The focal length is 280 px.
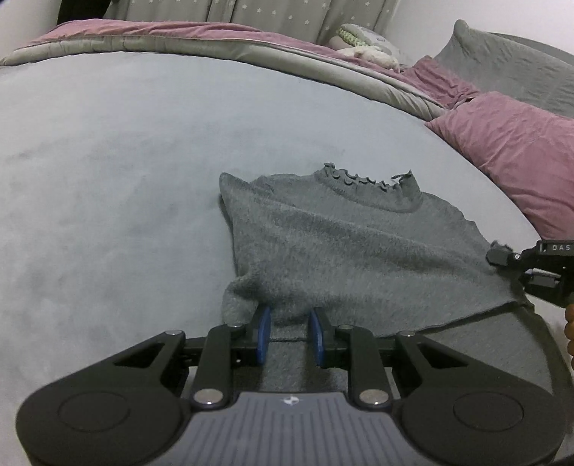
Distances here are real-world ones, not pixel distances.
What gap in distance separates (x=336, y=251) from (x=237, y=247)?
7.3 cm

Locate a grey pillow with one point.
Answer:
[515, 68]

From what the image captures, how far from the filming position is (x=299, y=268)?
18.2 cm

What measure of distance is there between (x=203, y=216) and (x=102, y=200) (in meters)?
0.089

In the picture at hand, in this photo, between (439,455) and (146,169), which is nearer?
(439,455)

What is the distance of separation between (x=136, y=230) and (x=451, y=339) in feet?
0.822

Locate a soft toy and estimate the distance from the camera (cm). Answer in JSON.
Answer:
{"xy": [377, 57], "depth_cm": 92.1}

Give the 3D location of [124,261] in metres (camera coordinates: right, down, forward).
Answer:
(-0.105, 0.018, 0.160)

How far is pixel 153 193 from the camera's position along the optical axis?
8.48 inches

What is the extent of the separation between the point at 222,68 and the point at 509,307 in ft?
2.589

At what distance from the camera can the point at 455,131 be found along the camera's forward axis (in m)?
0.740

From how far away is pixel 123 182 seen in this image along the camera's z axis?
0.216m

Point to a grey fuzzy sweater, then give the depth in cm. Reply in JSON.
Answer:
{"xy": [345, 246], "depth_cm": 21.0}

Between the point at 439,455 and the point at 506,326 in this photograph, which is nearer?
the point at 439,455

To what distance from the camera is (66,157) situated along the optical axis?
0.219 meters

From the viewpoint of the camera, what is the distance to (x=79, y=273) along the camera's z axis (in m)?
0.142

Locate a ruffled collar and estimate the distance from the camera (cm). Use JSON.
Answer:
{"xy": [367, 180], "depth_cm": 33.3}

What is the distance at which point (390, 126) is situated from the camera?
24.95 inches

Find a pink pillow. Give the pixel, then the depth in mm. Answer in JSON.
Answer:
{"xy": [515, 155], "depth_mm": 550}

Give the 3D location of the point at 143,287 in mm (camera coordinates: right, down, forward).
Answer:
(-87, 32, 152)

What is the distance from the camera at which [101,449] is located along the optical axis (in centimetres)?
3.3

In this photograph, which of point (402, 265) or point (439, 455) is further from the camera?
point (402, 265)

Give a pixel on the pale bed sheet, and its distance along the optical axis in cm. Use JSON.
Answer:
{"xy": [98, 174], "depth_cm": 21.4}
